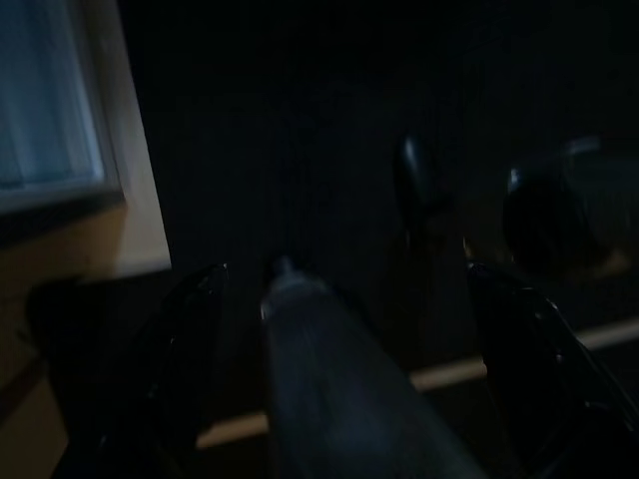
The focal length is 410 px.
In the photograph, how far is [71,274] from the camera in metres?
0.54

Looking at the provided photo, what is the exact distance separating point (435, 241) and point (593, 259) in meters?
0.35

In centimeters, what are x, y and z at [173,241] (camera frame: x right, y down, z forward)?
(-20.8, 0.7, 55.9)

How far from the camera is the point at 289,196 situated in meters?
0.58

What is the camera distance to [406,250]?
0.62 meters

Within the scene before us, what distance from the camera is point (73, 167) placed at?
1.393 feet

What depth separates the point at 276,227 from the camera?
22.96 inches

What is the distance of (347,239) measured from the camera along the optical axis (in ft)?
1.97

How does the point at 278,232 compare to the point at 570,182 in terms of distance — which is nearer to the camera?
the point at 570,182

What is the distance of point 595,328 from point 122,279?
787 millimetres

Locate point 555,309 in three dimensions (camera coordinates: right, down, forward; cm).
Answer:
(4.6, 1.4, 7.9)

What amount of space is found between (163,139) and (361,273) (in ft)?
1.10

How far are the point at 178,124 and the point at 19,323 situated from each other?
33.9 cm

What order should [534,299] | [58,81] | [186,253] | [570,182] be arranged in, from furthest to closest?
[186,253], [58,81], [570,182], [534,299]

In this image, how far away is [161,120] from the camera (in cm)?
52.5

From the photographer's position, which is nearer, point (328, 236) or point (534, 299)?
point (534, 299)

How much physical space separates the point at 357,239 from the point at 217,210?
208 millimetres

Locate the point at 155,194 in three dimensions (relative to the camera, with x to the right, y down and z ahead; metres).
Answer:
(-0.227, -0.058, 0.543)

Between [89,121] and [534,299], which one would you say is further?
[89,121]

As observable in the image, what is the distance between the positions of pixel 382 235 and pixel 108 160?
14.99 inches

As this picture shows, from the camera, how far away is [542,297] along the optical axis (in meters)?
0.08

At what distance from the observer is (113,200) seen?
1.654ft

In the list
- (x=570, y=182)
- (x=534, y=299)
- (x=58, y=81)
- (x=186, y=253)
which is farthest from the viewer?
(x=186, y=253)
